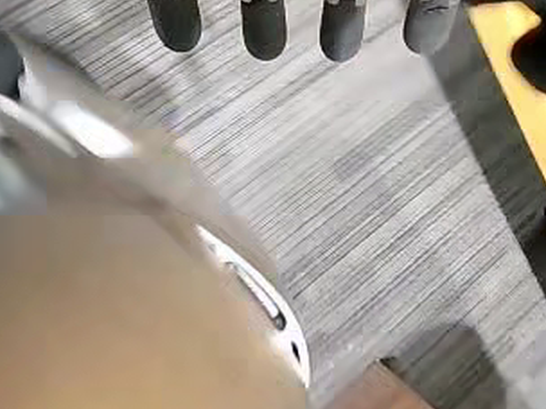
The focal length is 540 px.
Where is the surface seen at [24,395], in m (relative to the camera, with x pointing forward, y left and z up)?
(0.119, 0.051, -0.039)

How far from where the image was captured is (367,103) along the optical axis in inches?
26.47

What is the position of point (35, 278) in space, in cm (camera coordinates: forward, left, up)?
(14.1, 5.9, -1.8)

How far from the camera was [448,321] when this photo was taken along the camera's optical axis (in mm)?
791

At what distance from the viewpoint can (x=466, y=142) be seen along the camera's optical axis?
739mm

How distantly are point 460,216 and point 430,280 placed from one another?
0.100 meters

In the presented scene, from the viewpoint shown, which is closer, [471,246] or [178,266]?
[178,266]

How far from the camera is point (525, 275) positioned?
826mm

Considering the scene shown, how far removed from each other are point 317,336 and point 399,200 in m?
0.206

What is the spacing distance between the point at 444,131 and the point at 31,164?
2.068 feet

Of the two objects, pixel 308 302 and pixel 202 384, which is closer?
pixel 202 384

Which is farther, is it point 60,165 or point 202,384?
point 60,165

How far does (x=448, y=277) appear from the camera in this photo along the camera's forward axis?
775mm

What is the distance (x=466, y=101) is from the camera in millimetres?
724

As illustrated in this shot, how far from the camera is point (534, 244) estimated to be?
2.688 ft

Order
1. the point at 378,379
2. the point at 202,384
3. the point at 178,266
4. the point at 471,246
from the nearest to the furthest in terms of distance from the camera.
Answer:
the point at 202,384
the point at 178,266
the point at 378,379
the point at 471,246

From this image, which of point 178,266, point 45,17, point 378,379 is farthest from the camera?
point 378,379

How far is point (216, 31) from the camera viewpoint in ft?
1.929

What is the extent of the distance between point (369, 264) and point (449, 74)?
27.5cm

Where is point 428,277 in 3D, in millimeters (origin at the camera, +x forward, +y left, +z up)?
(763, -217, -100)

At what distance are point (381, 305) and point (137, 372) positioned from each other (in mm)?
641

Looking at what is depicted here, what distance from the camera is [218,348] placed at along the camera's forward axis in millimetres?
159

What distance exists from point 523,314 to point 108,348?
2.731ft
